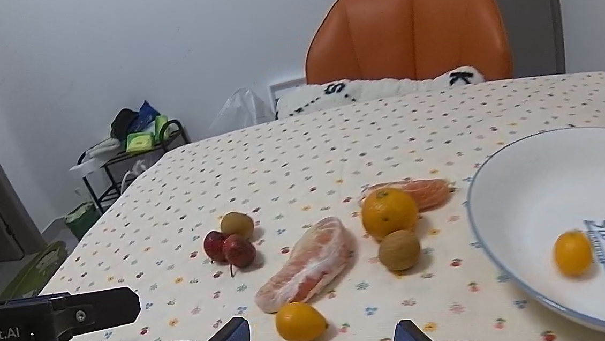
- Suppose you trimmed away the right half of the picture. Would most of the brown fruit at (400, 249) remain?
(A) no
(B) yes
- A
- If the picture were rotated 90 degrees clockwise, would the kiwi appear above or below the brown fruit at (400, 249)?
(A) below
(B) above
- B
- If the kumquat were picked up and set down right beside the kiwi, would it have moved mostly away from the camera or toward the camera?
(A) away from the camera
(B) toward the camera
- A
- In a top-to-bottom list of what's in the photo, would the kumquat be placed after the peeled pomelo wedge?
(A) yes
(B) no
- A
